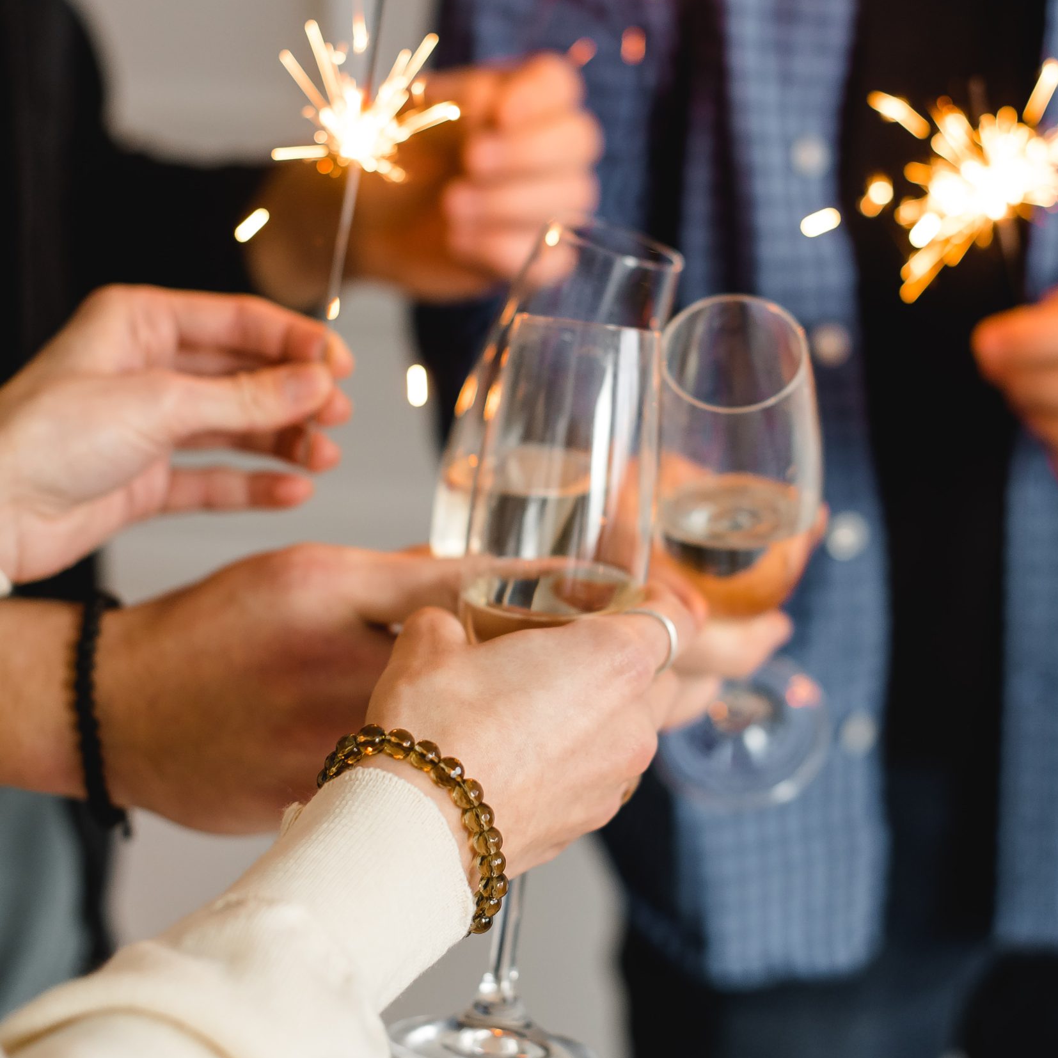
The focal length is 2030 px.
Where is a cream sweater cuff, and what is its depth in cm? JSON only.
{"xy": [369, 877], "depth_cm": 53.5}
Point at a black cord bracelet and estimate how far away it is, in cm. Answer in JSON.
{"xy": [91, 718], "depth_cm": 70.7}
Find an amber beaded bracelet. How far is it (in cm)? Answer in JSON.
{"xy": [457, 794], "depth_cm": 56.1}
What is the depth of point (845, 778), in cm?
95.9
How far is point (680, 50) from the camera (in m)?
0.974
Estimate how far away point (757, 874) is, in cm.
96.6
